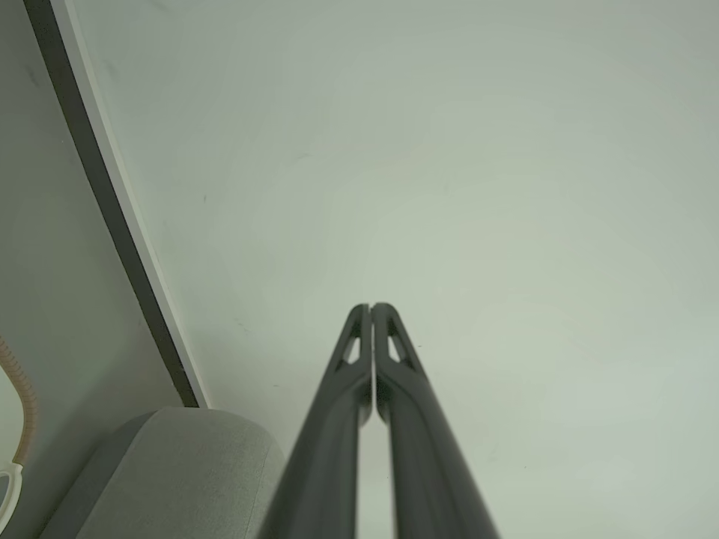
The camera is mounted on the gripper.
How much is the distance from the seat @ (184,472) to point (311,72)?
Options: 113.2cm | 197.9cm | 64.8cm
64.8cm
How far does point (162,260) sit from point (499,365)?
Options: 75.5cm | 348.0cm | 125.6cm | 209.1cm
75.5cm
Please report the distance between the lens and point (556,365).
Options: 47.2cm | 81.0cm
81.0cm
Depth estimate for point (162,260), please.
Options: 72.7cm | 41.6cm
72.7cm
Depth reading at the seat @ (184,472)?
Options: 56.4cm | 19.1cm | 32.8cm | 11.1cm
56.4cm
